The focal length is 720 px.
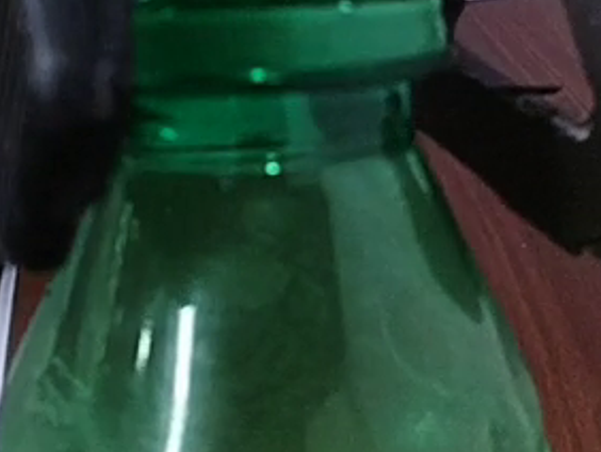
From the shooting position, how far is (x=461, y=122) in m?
0.083

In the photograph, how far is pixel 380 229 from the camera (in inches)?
2.28

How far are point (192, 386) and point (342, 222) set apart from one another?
0.017 m

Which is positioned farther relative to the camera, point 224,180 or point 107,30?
point 224,180

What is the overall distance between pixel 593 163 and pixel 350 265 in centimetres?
2.5

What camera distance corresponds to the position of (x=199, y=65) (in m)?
0.056

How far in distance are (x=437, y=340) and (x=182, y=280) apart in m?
0.022

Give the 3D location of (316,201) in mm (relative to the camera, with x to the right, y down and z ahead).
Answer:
(1, -2, 57)

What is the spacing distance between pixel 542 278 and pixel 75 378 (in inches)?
15.86

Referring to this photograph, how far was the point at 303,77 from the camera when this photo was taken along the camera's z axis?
0.187 ft

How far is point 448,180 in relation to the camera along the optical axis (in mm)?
491

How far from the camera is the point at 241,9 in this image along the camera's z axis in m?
0.056

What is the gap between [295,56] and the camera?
5.6cm

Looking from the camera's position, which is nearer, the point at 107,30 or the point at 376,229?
the point at 107,30

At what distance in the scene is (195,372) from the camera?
0.055 m

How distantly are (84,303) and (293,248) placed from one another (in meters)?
0.020

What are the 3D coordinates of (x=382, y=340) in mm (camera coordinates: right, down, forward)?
(7, 9, 57)

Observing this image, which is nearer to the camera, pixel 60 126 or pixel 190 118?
pixel 60 126

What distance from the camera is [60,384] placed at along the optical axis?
0.197ft

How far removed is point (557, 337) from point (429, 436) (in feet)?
1.203

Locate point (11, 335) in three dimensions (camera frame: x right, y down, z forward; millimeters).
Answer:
(-175, 70, 417)
